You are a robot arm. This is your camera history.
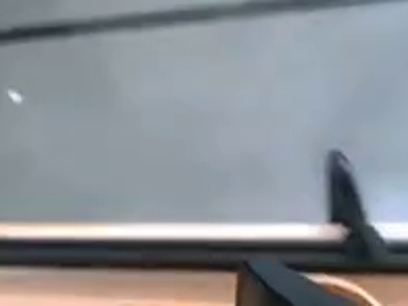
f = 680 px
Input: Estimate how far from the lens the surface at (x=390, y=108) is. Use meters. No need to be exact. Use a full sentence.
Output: From the lens, the surface at (x=390, y=108) is about 1.7 m away.
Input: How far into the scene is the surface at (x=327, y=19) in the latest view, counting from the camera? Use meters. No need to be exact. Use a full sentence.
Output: The distance from the camera to the surface at (x=327, y=19) in the latest view comes out to 2.0 m.
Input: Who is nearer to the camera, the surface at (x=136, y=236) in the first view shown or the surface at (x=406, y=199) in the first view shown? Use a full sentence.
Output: Of the surface at (x=136, y=236) in the first view shown and the surface at (x=406, y=199) in the first view shown, the camera is closer to the surface at (x=136, y=236) in the first view shown.
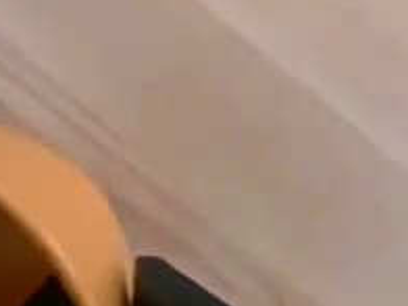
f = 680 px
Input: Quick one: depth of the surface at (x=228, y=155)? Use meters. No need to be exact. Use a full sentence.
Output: Relative to the camera, the surface at (x=228, y=155) sits at a depth of 0.2 m.
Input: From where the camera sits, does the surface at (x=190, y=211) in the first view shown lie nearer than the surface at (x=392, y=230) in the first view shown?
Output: no
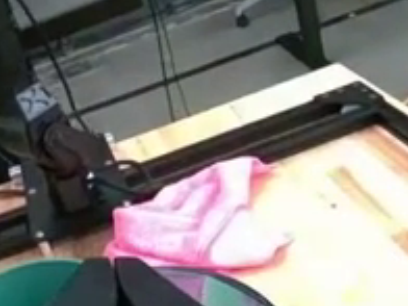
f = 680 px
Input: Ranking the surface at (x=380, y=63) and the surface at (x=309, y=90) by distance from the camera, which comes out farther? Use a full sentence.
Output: Of the surface at (x=380, y=63) and the surface at (x=309, y=90), the camera is farther from the surface at (x=380, y=63).
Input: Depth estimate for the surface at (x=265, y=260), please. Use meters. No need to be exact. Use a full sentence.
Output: In this image, the depth of the surface at (x=265, y=260) is roughly 0.7 m.
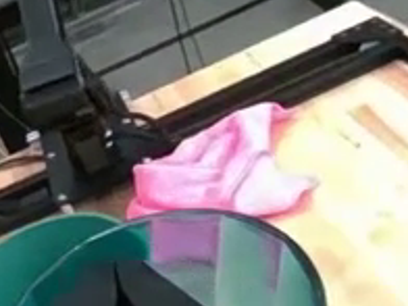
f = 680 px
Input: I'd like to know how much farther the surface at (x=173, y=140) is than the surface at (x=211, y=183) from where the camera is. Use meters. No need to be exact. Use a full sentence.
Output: The depth offset of the surface at (x=173, y=140) relative to the surface at (x=211, y=183) is 0.1 m.
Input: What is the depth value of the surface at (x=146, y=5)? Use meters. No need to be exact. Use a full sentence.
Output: In this image, the depth of the surface at (x=146, y=5) is roughly 3.6 m.
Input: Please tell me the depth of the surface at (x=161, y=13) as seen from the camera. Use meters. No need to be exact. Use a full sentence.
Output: The surface at (x=161, y=13) appears at a camera distance of 3.5 m.
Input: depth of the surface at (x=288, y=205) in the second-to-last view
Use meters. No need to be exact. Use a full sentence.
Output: Looking through the camera, the surface at (x=288, y=205) in the second-to-last view is about 0.8 m away.
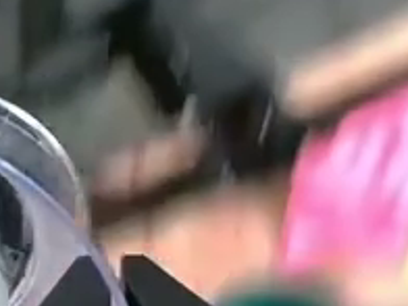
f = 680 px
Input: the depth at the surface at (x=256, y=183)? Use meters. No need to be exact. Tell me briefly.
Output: The depth of the surface at (x=256, y=183) is 0.9 m.
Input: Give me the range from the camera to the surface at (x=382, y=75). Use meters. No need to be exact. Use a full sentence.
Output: The surface at (x=382, y=75) lies at roughly 0.9 m from the camera.
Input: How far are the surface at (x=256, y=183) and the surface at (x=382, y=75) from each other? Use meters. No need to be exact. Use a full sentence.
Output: distance from the surface at (x=256, y=183) to the surface at (x=382, y=75) is roughly 0.2 m
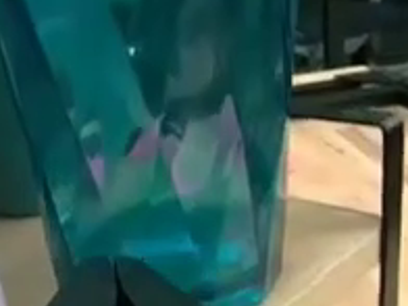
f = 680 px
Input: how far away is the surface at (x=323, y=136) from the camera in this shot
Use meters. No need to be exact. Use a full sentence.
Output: In camera coordinates, the surface at (x=323, y=136) has a depth of 0.7 m.
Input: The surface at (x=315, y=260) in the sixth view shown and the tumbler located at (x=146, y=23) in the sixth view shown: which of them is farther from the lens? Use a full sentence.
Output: Depth comparison of the surface at (x=315, y=260) in the sixth view shown and the tumbler located at (x=146, y=23) in the sixth view shown: the farther is the surface at (x=315, y=260) in the sixth view shown.
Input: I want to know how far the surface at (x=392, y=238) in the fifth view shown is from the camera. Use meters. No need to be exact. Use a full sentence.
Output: The distance between the lens and the surface at (x=392, y=238) in the fifth view shown is 0.7 m.
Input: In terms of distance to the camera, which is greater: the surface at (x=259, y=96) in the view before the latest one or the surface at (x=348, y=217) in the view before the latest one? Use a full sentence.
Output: Given the surface at (x=259, y=96) in the view before the latest one and the surface at (x=348, y=217) in the view before the latest one, the farther one from the lens is the surface at (x=259, y=96) in the view before the latest one.
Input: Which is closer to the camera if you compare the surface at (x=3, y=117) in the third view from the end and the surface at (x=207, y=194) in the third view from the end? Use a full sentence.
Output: Between the surface at (x=3, y=117) in the third view from the end and the surface at (x=207, y=194) in the third view from the end, the one that comes first in depth is the surface at (x=207, y=194) in the third view from the end.
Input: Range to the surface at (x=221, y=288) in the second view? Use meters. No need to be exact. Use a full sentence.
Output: Along the camera's viewing axis, the surface at (x=221, y=288) in the second view is 0.2 m out.
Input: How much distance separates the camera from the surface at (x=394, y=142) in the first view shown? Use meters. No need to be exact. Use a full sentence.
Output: In camera coordinates, the surface at (x=394, y=142) in the first view shown has a depth of 1.7 m.
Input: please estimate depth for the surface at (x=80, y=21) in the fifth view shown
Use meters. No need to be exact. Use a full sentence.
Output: The distance from the camera to the surface at (x=80, y=21) in the fifth view shown is 1.3 m.
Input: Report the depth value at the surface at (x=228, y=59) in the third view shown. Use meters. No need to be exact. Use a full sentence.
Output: The picture puts the surface at (x=228, y=59) in the third view shown at a depth of 3.3 m.
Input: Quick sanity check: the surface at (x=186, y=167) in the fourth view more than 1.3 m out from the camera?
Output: no
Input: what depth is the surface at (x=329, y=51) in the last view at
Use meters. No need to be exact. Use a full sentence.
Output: The surface at (x=329, y=51) in the last view sits 3.1 m from the camera.
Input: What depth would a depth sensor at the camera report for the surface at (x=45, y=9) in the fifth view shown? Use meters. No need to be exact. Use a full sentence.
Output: The surface at (x=45, y=9) in the fifth view shown lies at roughly 1.5 m from the camera.
